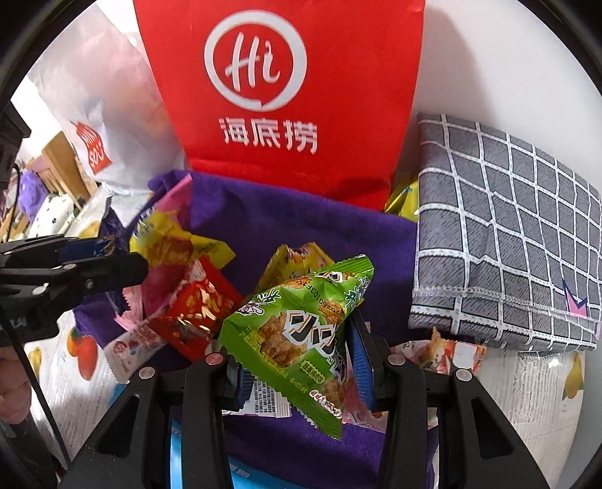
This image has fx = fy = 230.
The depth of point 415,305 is 14.7 cm.
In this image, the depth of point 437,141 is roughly 18.5 cm.
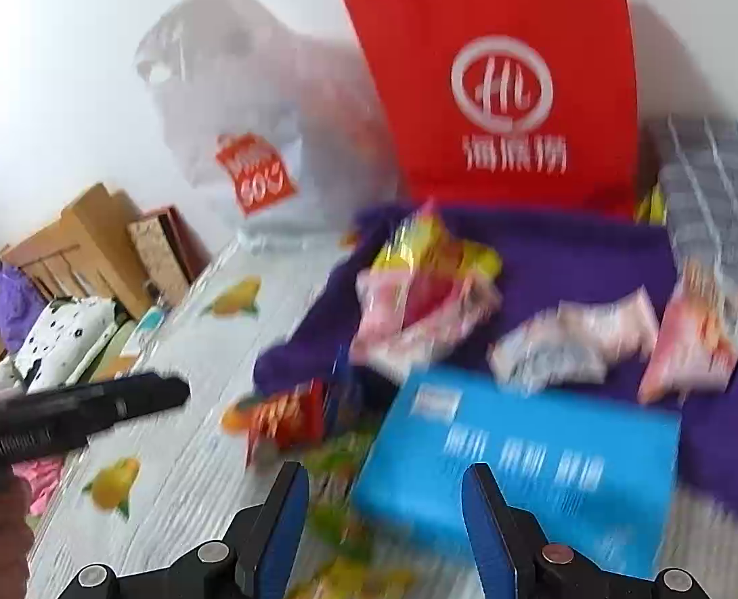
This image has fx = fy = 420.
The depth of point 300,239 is 50.1 cm.
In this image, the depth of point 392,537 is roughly 21.7 cm.
